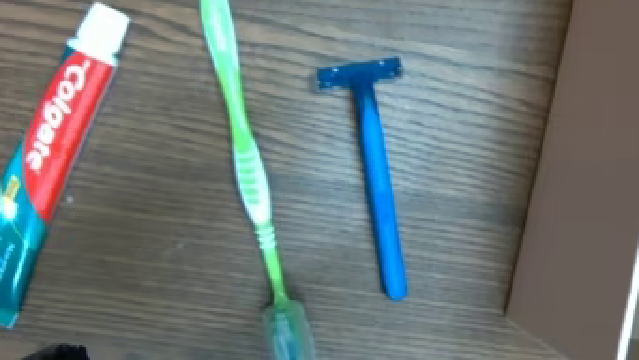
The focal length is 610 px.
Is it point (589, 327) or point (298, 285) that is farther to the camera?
point (298, 285)

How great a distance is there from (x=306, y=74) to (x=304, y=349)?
12.7cm

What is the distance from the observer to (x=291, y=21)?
11.40 inches

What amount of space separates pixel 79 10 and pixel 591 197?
23.8 centimetres

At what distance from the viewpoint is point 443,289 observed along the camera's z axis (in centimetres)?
29.7

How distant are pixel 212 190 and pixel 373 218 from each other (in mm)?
76

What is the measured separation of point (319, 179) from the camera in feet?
0.958

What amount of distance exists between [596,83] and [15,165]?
250 mm

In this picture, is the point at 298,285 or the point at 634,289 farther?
the point at 298,285

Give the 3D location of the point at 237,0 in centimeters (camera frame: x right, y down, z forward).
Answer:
(-3.8, -8.4, 28.8)

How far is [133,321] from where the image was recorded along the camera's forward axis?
288mm

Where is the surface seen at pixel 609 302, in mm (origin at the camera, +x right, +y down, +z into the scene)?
(104, 44, 210)

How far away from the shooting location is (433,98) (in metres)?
0.295

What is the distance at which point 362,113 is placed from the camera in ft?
0.913

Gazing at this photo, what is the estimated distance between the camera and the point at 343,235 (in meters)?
0.293

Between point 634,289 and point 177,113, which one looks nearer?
point 634,289

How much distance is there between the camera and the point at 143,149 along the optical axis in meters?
0.286

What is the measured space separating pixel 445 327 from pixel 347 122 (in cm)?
11.1

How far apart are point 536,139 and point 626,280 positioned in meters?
0.111

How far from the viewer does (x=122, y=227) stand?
0.286 metres

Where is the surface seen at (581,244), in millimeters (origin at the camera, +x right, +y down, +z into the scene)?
(106, 26, 238)
